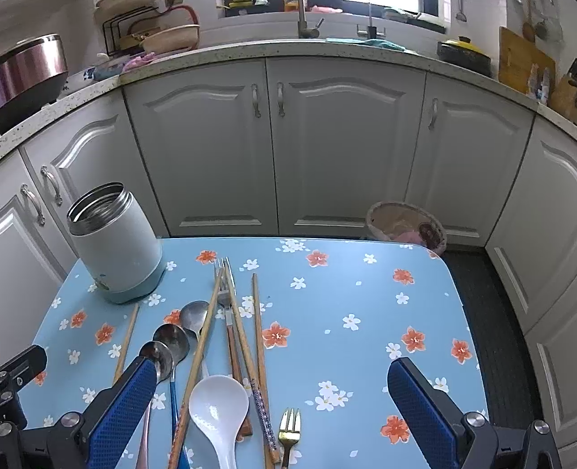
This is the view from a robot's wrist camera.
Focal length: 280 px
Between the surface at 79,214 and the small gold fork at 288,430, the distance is 330 millimeters.
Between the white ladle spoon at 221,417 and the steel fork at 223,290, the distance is 150 millimeters.
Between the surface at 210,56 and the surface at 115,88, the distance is 316 millimeters.
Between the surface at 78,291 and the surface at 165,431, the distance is 264 millimeters.
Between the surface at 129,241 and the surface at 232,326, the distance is 151 millimeters.
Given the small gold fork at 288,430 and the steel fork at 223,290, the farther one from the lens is the steel fork.
